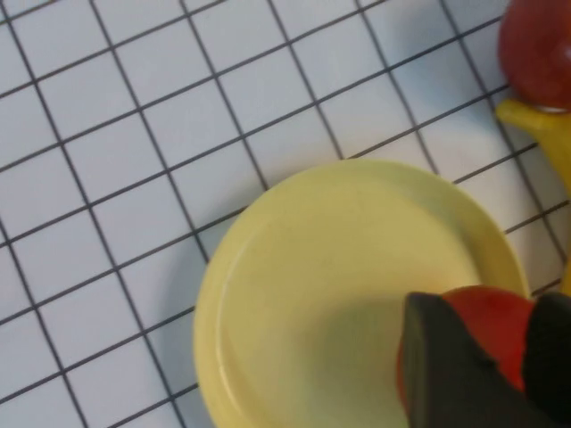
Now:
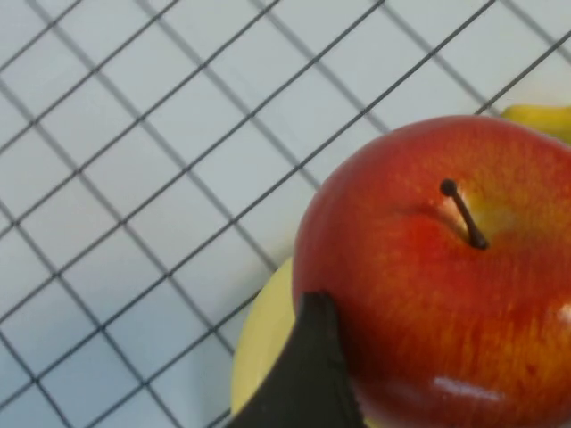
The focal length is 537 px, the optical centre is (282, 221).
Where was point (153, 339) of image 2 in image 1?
[137, 228]
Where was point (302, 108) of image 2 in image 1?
[323, 62]
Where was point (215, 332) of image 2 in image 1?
[197, 235]
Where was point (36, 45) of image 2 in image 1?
out of view
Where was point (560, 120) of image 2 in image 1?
[534, 125]
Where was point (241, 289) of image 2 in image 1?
[230, 203]
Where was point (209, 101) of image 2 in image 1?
[242, 32]
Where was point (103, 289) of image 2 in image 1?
[100, 171]
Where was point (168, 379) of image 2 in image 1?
[142, 267]
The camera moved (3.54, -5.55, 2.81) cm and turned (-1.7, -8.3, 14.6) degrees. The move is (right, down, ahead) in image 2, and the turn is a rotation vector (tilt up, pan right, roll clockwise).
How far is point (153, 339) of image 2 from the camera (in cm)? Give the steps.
Same point in image 1: (137, 228)
Lens distortion: small
Without the rotation = (137, 228) rotated by (1.7, 8.3, -14.6) degrees = (221, 238)
Disparity in y = 238 − 339 = -101 px
Pixels from centre = 238 − 221 = 17 px
Depth = (focal length × move down − pixels from centre × move ahead) / disparity = (537 × (-5.55) − 17 × 2.81) / (-101) = (-2980.35 − 47.77) / (-101) = -3028.12 / (-101) = 30.0 cm
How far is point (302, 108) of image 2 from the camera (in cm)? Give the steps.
Same point in image 1: (323, 62)
Lens distortion: small
Without the rotation = (323, 62) rotated by (1.7, 8.3, -14.6) degrees = (358, 27)
Disparity in y = 27 − 108 = -81 px
Pixels from centre = 27 − 221 = -194 px
Depth = (focal length × move down − pixels from centre × move ahead) / disparity = (537 × (-5.55) − (-194) × 2.81) / (-81) = (-2980.35 − (-545.14)) / (-81) = -2435.21 / (-81) = 30.1 cm
